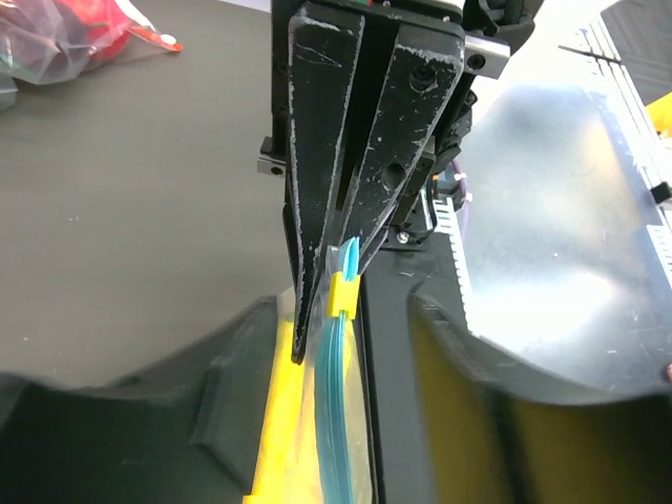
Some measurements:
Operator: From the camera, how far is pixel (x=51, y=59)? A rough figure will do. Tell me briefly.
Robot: Close to 33 centimetres.
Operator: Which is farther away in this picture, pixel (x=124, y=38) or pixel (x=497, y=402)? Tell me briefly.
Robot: Pixel (x=124, y=38), by depth.
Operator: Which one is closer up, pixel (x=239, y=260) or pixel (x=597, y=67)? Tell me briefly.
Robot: Should be pixel (x=239, y=260).
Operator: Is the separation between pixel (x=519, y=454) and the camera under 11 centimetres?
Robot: yes
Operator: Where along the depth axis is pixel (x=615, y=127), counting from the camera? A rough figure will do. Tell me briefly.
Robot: Maybe 71 centimetres.
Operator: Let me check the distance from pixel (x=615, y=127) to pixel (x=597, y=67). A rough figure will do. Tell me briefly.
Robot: approx 15 centimetres
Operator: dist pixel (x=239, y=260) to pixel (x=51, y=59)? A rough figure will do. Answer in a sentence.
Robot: The distance is about 22 centimetres.
